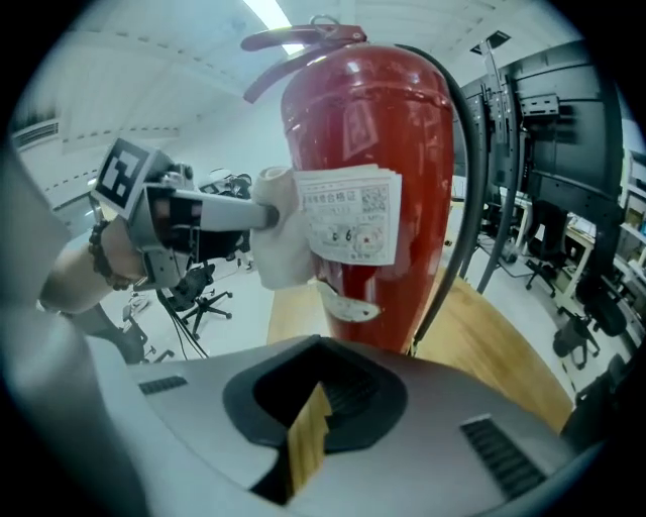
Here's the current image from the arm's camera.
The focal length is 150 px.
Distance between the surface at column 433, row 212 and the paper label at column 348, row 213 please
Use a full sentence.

The surface at column 433, row 212 and the paper label at column 348, row 213 sit about 51mm from each other.

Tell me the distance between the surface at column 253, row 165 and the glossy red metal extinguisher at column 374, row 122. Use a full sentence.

The distance of the surface at column 253, row 165 from the glossy red metal extinguisher at column 374, row 122 is about 2874mm.

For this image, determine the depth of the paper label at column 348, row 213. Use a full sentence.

As far as I can tell, the paper label at column 348, row 213 is 78mm from the camera.

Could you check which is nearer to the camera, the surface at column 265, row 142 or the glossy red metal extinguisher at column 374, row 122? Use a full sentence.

Between the glossy red metal extinguisher at column 374, row 122 and the surface at column 265, row 142, the nearer to the camera turns out to be the glossy red metal extinguisher at column 374, row 122.

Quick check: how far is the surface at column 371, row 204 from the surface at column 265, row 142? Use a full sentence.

The surface at column 265, row 142 lies at a distance from the surface at column 371, row 204 of about 2797mm.

